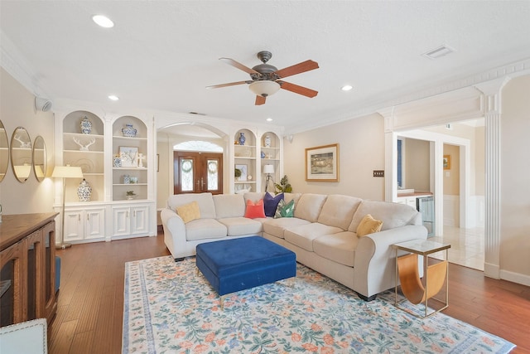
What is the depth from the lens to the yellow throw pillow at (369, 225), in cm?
275.2
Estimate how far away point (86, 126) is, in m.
4.66
